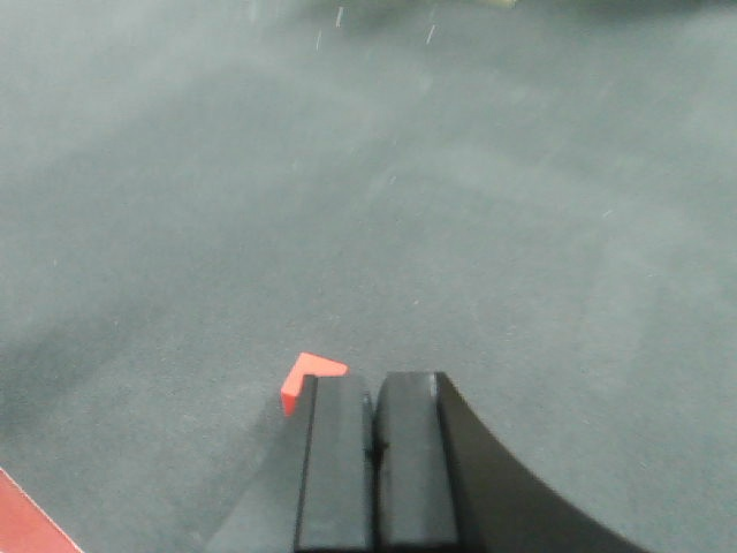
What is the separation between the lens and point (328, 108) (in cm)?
69.4

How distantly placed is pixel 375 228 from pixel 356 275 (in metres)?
0.064

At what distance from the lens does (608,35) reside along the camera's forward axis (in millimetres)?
824

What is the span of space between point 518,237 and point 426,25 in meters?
0.455

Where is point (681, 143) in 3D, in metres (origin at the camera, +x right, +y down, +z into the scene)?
(0.350, -0.129, 0.643)

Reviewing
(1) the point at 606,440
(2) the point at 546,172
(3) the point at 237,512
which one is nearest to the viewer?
(3) the point at 237,512

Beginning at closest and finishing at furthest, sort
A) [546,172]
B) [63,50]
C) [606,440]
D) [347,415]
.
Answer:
[347,415]
[606,440]
[546,172]
[63,50]

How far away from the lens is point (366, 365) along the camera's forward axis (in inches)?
16.91

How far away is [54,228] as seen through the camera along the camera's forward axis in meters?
0.540

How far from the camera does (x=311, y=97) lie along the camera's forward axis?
71.3cm

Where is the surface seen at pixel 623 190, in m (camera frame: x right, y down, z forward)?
(0.260, -0.069, 0.584)

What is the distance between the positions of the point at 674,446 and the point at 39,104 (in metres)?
0.744

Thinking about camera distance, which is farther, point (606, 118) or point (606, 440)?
point (606, 118)

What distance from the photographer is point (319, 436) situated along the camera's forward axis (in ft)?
0.322

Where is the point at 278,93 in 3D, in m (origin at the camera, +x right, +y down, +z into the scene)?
(-0.112, -0.206, 0.716)

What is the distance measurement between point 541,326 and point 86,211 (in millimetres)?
434

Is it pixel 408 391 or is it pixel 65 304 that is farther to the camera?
pixel 65 304

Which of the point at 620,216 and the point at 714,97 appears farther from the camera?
the point at 714,97

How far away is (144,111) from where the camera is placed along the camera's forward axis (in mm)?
686

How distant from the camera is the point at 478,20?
85.9 cm

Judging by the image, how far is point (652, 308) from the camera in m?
0.474

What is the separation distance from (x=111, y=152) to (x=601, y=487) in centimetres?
56.4

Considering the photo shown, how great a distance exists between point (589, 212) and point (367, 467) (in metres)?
0.521
